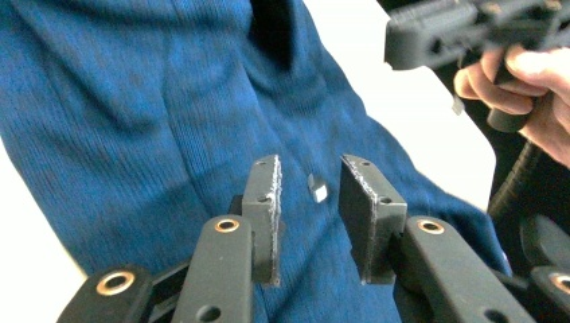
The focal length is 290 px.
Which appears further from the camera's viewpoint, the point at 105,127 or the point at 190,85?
the point at 190,85

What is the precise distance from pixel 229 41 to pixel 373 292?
159 millimetres

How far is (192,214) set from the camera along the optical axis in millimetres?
121

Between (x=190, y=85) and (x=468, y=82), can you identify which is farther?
(x=468, y=82)

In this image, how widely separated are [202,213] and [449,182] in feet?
0.798

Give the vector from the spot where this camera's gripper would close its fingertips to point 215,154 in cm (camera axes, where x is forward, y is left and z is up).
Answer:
(2.9, 4.4, 1.1)

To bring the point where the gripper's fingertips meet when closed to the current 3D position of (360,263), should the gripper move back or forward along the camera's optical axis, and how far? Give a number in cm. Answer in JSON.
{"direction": "back", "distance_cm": 3.4}

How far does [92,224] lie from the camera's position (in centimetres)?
10.3

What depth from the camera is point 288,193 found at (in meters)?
0.158

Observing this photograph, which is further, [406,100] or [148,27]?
[406,100]

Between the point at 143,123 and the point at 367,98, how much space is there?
7.56 inches

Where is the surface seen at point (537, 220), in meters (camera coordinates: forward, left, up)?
(0.331, -0.288, -0.067)

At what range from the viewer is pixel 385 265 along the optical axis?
0.077 meters

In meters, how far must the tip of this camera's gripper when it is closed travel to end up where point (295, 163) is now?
0.059

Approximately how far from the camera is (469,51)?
15.4cm

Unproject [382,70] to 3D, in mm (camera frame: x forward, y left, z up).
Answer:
(306, -102, 96)

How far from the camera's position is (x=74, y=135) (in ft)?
0.366

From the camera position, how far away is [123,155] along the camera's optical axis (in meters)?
0.117

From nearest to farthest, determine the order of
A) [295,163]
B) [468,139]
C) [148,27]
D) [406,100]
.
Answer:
[148,27] → [295,163] → [406,100] → [468,139]

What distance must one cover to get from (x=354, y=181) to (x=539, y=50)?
0.131 metres

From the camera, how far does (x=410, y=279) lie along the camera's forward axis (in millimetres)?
66

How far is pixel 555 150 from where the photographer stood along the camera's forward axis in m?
0.208

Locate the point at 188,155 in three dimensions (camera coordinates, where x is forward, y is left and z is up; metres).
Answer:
(0.136, 0.045, 0.003)

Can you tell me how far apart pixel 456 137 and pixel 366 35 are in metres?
0.157

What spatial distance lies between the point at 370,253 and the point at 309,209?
0.283 feet

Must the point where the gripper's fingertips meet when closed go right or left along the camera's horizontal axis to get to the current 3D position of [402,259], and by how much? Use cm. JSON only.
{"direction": "right", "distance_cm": 1.8}

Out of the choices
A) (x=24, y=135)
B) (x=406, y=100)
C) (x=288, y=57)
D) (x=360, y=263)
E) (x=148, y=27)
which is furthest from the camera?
(x=406, y=100)
